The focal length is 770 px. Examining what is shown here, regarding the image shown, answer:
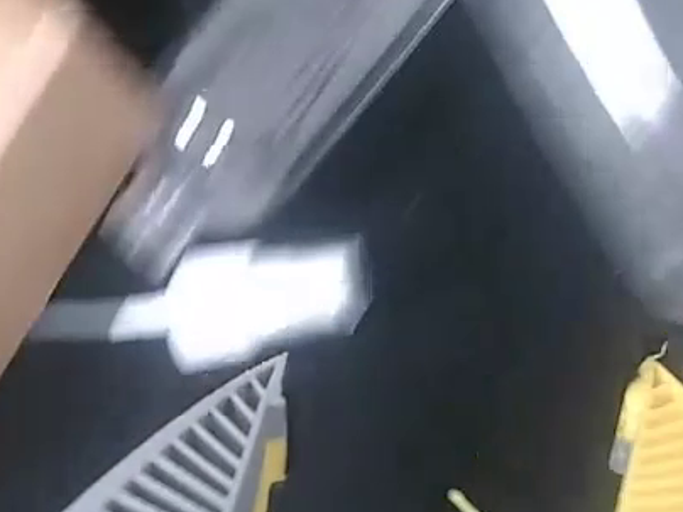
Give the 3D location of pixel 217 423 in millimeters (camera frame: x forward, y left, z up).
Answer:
(114, 18, -25)

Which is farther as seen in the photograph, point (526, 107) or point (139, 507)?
point (526, 107)

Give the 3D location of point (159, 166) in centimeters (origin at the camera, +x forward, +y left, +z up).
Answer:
(21.0, 4.9, 2.4)

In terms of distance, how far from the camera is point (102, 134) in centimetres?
18.9

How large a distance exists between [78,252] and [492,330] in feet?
0.373

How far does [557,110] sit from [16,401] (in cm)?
16.5

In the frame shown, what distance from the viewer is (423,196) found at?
0.683 ft

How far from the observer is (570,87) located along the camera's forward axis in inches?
8.14

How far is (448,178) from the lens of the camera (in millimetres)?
208

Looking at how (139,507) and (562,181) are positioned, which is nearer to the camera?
(139,507)

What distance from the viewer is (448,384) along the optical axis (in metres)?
0.197

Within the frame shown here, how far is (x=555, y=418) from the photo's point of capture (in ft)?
0.637

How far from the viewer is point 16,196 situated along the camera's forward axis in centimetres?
16.9

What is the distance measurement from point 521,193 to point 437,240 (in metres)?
0.026

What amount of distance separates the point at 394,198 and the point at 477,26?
0.174 feet

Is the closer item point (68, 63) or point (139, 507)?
point (139, 507)

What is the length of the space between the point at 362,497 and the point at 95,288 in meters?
0.091

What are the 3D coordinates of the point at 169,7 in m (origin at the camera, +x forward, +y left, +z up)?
(0.224, 0.049, 0.071)

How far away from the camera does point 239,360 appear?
20.2 centimetres

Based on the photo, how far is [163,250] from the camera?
20.9 cm

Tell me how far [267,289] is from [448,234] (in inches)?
1.99
